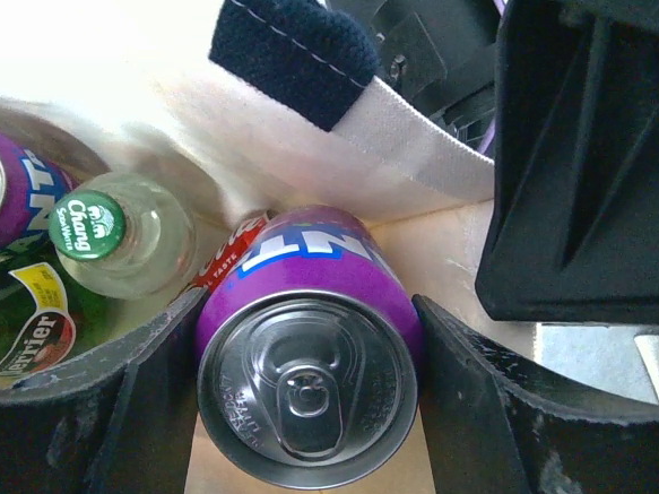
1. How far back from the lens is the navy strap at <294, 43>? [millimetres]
95 millimetres
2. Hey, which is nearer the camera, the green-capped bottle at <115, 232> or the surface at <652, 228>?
the surface at <652, 228>
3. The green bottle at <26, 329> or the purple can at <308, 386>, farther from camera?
the green bottle
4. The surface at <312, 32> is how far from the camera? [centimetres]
9.3 centimetres
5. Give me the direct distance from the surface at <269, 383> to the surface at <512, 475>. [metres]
0.057 metres
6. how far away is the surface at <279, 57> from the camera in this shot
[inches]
3.8 inches
